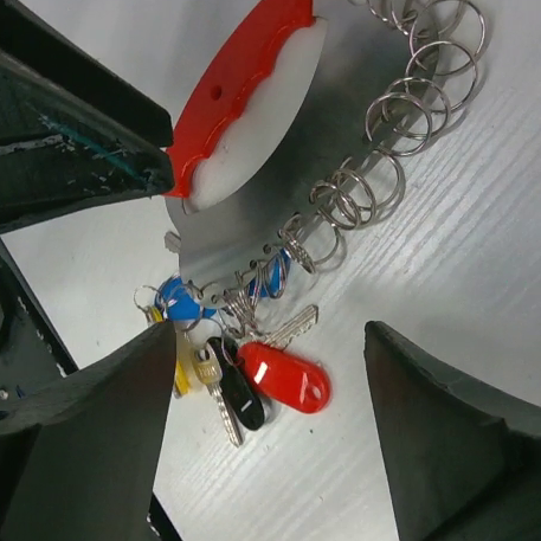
so is the black-tagged key at [240, 394] left of the tool tip or what
yes
By how much, and which way, is the red-tagged key at [284, 377] off to the side of the gripper? (Unit: cm) Just the number. Count left as positive.
-0.6
Approach-axis distance from fingertips to the red-tagged key at [284, 377], please. (Unit: cm) Just the number.
1.0
